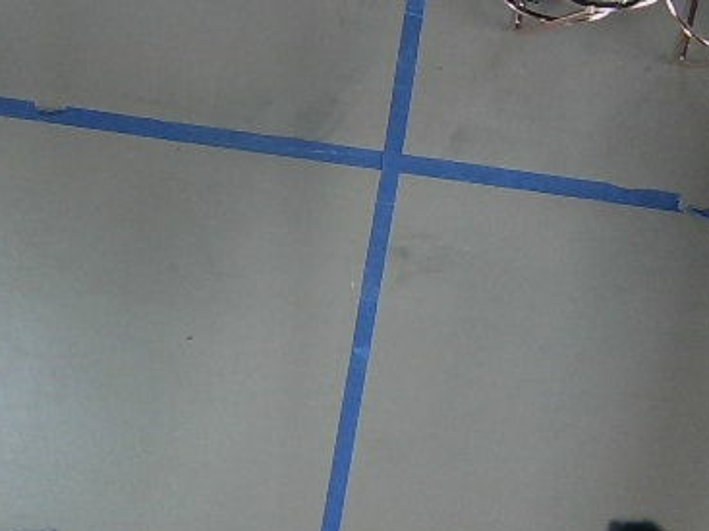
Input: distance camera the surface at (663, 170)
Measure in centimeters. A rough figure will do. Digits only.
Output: 49
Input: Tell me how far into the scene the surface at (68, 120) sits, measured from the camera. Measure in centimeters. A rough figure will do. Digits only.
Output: 45
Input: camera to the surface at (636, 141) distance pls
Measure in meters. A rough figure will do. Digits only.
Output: 0.48
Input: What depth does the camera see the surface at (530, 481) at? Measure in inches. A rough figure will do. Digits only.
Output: 20
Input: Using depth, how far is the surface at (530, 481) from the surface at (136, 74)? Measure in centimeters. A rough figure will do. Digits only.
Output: 31
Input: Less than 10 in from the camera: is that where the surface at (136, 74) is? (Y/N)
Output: N
